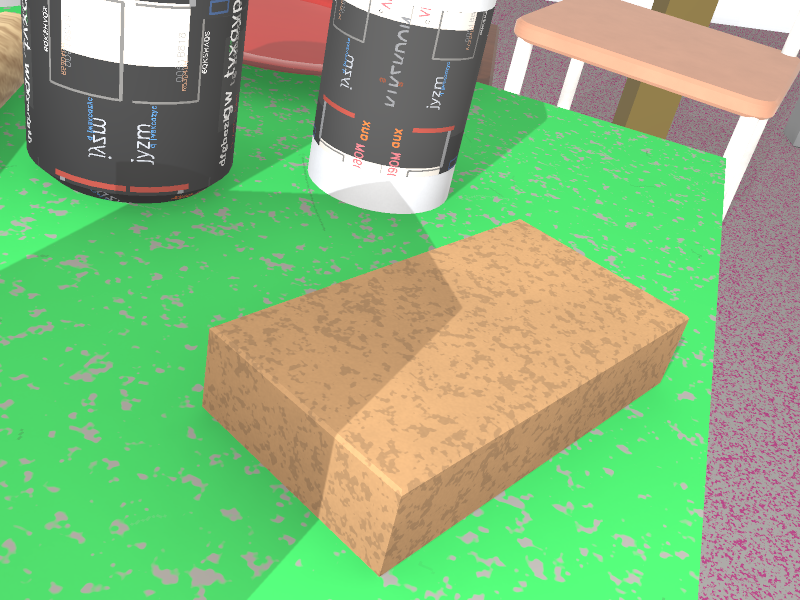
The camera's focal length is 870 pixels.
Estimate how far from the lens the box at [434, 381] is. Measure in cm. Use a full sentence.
From the viewpoint of this photo, the box at [434, 381] is 19 cm away.
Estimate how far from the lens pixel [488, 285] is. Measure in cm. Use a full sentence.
From the viewpoint of this photo, pixel [488, 285] is 24 cm away.
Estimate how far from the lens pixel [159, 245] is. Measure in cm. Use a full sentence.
From the viewpoint of this photo, pixel [159, 245] is 27 cm away.
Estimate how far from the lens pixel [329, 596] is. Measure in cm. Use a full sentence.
From the viewpoint of this photo, pixel [329, 596] is 17 cm away.
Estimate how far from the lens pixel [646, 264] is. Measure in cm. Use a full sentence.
From the viewpoint of this photo, pixel [646, 264] is 32 cm away.
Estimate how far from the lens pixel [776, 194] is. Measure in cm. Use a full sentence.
From the viewpoint of this photo, pixel [776, 194] is 230 cm away.
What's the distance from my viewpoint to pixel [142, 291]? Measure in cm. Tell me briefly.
Pixel [142, 291] appears at a camera distance of 24 cm.
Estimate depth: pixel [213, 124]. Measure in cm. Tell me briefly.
The camera's distance to pixel [213, 124] comes out to 28 cm.
